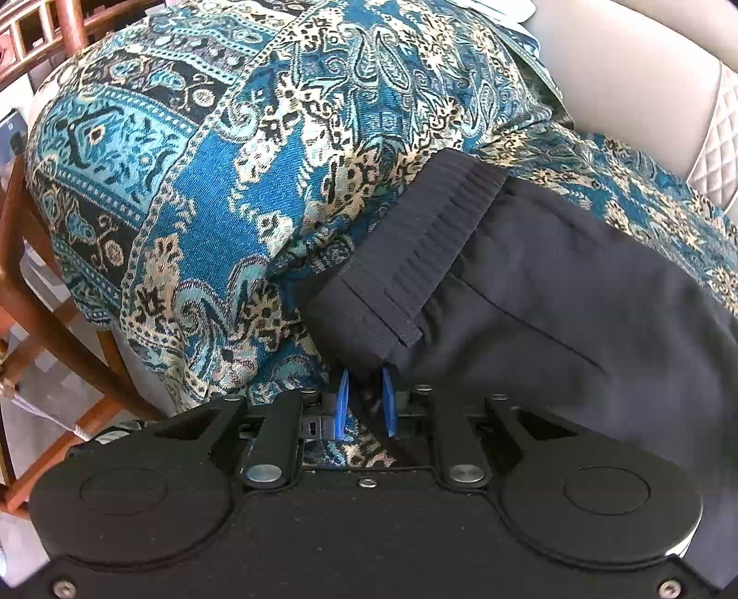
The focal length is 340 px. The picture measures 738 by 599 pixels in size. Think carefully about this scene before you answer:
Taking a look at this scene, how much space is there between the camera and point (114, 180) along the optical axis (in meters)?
0.138

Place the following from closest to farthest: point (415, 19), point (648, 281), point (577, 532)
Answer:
point (577, 532) < point (648, 281) < point (415, 19)

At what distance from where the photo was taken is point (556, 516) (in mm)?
43

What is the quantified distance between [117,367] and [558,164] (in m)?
0.728

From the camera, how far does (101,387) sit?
0.390 meters

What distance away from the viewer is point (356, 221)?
0.748 ft

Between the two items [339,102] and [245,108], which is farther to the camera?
[339,102]

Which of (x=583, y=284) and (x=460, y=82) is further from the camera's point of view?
(x=460, y=82)

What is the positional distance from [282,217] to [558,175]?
0.265 meters

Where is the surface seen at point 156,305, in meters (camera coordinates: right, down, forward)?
(-0.113, 0.008, 0.157)

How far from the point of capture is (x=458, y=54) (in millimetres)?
283

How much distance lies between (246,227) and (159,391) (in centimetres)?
51.7

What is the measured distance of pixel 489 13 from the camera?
329 mm

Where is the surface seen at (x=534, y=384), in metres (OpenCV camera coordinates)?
(0.080, 0.046, 0.150)

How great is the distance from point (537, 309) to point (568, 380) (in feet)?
0.136

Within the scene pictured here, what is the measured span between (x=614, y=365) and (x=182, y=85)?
29.0cm

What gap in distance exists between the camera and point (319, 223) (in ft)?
0.721

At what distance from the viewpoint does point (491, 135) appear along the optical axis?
33.7 centimetres

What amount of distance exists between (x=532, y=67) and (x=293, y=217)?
39.6cm

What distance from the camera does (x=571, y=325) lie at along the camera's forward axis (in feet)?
0.524

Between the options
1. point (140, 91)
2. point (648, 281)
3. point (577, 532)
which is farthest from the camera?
point (648, 281)

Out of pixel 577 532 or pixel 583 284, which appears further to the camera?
pixel 583 284

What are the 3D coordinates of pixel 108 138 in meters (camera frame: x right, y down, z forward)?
(-0.145, -0.085, 0.135)
